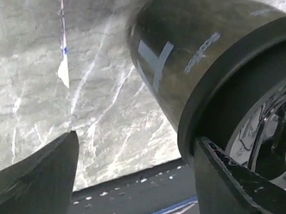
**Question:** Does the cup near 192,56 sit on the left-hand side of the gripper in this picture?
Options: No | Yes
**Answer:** No

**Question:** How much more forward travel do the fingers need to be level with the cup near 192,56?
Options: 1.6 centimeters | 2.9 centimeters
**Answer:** 2.9 centimeters

